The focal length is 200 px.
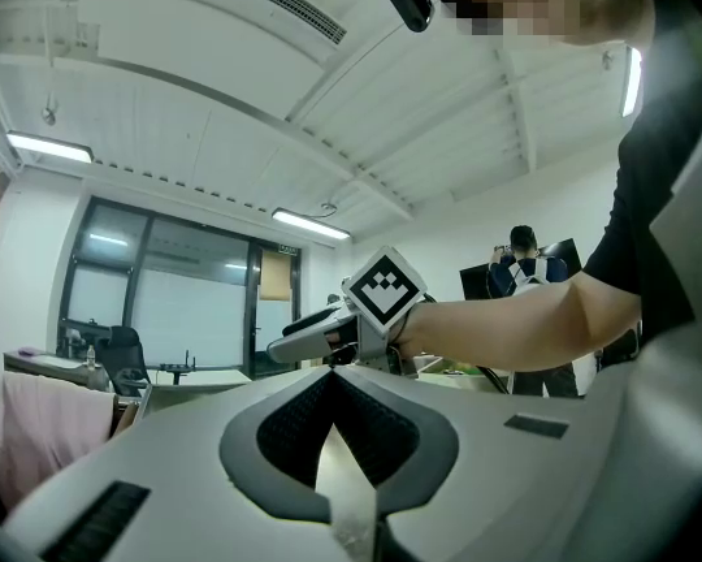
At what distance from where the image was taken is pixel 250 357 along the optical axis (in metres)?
2.677

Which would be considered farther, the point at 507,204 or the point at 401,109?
the point at 507,204

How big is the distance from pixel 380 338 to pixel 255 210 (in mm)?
3168

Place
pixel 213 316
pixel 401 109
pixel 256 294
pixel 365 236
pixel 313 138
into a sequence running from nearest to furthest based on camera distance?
pixel 401 109, pixel 313 138, pixel 213 316, pixel 256 294, pixel 365 236

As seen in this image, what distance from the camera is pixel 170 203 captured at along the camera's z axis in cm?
192.5

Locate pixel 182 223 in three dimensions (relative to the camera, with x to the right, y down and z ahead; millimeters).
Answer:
(-2482, -836, 2245)

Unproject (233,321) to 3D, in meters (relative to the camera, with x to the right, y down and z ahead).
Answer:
(-1.768, 0.642, 2.654)

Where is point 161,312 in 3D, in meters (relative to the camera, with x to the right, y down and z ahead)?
(-2.472, 0.461, 1.928)

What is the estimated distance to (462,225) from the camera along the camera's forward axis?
2529 mm

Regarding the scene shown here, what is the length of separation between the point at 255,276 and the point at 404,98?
9.975ft

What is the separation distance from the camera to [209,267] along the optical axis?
2514mm

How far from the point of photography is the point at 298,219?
215.2 cm

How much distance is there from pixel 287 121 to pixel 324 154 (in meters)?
0.460

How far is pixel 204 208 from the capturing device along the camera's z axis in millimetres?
2193

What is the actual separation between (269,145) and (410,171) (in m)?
1.647

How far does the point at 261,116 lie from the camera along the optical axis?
3.893 ft

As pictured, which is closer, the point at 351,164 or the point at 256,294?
the point at 351,164

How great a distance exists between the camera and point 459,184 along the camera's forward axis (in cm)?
239.5

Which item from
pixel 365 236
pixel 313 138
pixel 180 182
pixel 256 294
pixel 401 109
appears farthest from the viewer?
pixel 365 236

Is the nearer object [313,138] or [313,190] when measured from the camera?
[313,138]

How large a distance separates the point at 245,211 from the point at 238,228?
330mm

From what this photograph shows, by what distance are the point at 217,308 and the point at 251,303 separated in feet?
1.711

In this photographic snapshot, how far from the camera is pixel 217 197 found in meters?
2.284
